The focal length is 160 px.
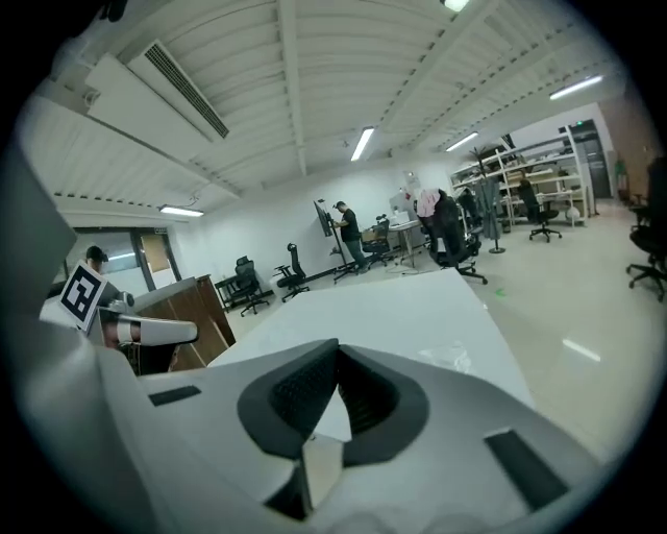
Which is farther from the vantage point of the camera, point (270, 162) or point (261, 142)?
point (270, 162)

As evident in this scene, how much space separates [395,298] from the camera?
0.500m

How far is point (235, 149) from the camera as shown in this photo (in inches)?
76.97

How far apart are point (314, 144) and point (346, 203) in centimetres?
158.6

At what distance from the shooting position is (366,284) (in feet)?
2.319

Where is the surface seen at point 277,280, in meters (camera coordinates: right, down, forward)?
(-1.217, 0.325, 3.151)

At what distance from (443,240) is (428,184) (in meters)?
3.460

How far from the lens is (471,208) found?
8.452 ft

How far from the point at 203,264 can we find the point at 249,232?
168.0 cm

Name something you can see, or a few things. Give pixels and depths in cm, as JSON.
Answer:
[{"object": "table", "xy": [397, 309], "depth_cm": 44.1}, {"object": "bag", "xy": [454, 359], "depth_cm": 21.5}]

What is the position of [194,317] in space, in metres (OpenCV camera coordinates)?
(-1.133, 0.425, 0.966)

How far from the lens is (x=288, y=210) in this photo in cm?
369.3

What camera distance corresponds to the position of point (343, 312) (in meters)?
0.536

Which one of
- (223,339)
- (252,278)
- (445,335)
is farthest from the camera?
(252,278)

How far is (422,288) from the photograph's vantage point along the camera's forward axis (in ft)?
1.633

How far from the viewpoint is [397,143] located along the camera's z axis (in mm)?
3296

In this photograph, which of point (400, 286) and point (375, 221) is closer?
point (400, 286)

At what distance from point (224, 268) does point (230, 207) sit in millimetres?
1641
